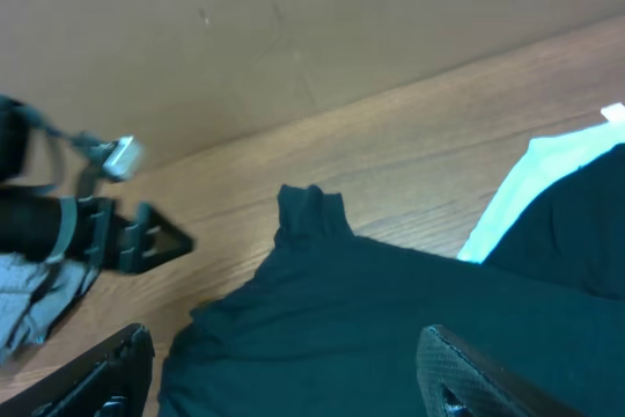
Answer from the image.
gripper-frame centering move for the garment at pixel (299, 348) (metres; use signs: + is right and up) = [0.018, -0.307]
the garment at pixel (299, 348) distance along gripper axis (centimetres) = 30.5
